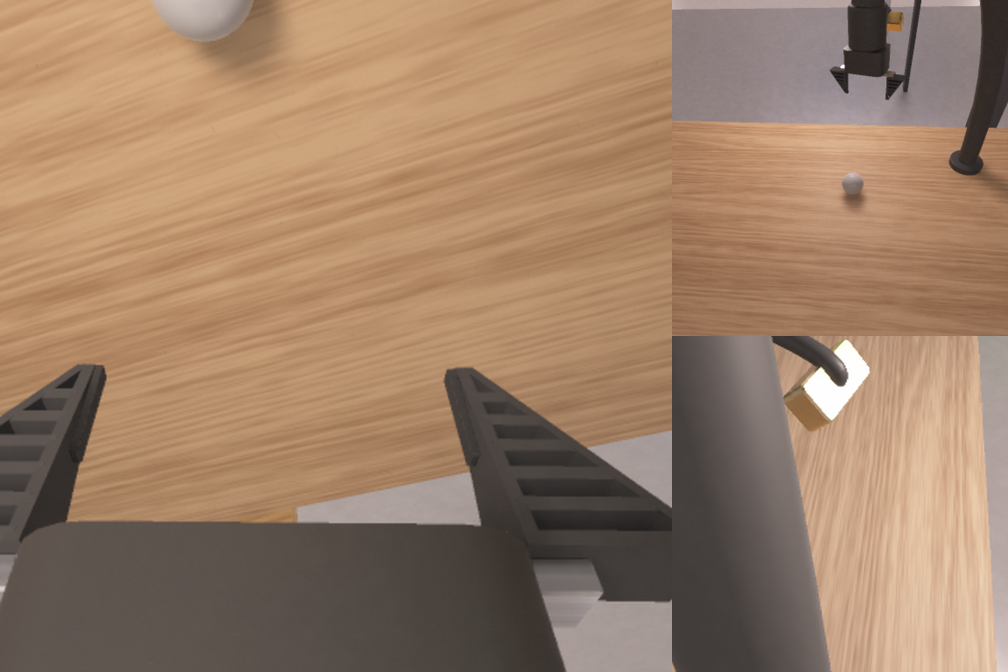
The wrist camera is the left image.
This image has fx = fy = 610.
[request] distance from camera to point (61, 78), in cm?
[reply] About 35.8 centimeters.
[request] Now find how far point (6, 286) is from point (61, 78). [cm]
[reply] About 18.8 centimeters.
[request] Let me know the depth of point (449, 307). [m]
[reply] About 0.534 meters.
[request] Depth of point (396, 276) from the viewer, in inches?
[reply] About 19.8 inches.
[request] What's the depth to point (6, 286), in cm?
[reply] About 46.6 centimeters.
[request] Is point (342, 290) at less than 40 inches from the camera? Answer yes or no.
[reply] Yes.
